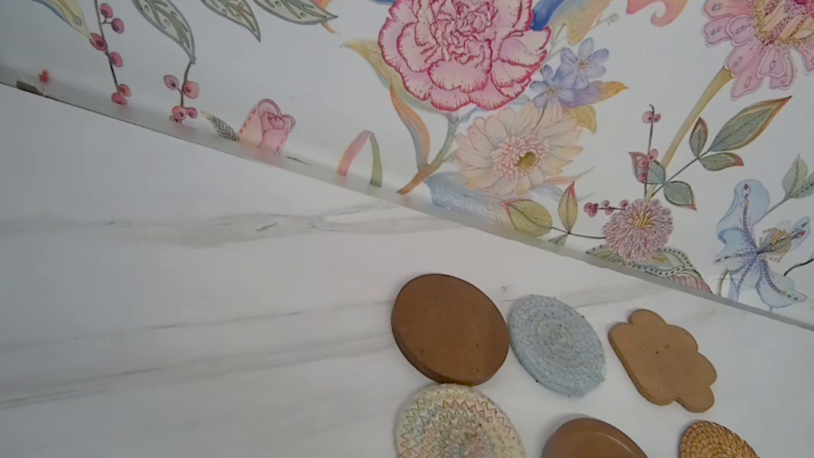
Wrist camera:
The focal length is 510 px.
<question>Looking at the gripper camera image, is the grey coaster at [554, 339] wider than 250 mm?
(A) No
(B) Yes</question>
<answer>A</answer>
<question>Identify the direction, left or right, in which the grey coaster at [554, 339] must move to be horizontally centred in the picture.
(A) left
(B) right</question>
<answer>A</answer>
